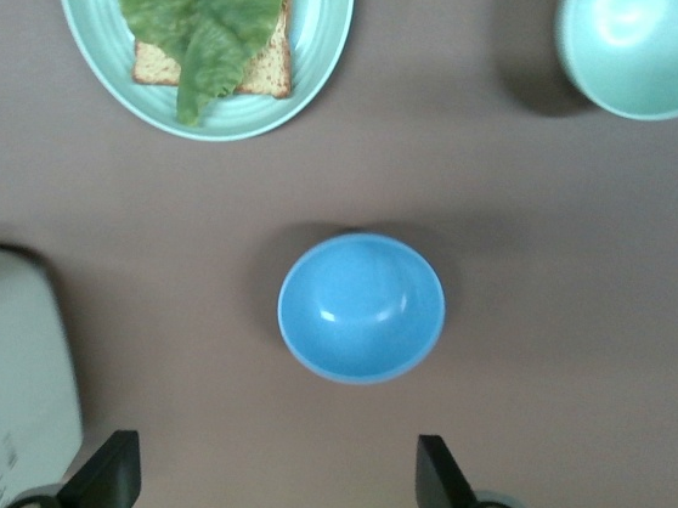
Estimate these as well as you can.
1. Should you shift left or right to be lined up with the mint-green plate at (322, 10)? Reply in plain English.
The mint-green plate at (322, 10) is positioned to the gripper's right.
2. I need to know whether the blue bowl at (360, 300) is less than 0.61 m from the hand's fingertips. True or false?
True.
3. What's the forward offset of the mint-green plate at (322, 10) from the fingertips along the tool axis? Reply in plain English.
In the pointing direction, the distance still to close between the jaws and the mint-green plate at (322, 10) is 0.188 m.
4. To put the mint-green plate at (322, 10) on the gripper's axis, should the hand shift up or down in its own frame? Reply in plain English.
In the tool frame, the vertical direction toward the mint-green plate at (322, 10) is up.
